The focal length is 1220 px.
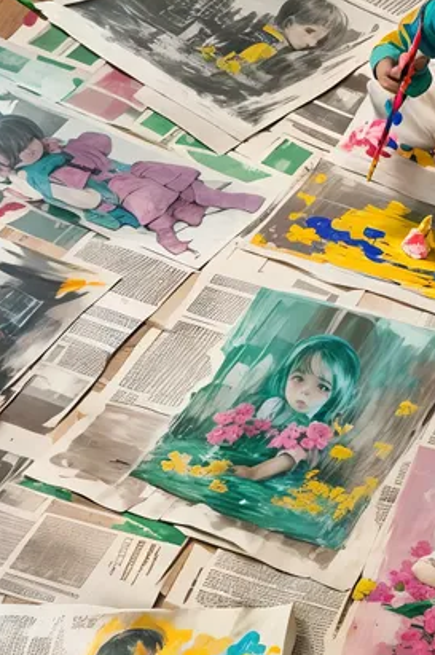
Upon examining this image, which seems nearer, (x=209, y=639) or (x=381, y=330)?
(x=209, y=639)

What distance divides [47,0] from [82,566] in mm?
951

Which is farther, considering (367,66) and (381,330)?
(367,66)

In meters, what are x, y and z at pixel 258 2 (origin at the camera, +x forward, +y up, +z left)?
(1.84, 0.49, -0.06)

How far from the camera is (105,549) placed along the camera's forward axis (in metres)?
1.30

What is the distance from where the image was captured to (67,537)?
1.31 m

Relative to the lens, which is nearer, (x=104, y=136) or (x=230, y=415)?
(x=230, y=415)

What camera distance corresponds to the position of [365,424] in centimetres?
138

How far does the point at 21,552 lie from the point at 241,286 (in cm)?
43

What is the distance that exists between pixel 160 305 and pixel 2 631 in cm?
46

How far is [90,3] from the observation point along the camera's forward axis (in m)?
1.85

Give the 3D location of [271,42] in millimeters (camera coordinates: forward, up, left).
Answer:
(1795, 418, -80)

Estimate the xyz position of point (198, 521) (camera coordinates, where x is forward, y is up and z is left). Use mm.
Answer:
(1309, -208, 20)

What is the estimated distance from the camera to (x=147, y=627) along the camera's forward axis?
122 cm

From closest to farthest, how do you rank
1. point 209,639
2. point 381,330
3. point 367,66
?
point 209,639 → point 381,330 → point 367,66

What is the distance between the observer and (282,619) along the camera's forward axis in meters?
1.21

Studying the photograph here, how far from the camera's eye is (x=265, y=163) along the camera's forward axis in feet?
5.41

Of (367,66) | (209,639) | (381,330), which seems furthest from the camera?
(367,66)

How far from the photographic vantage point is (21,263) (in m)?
1.55

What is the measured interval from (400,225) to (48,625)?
0.68 m

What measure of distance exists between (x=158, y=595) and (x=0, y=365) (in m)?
0.36

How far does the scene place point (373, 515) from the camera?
4.26 ft

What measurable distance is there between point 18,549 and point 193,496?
7.6 inches
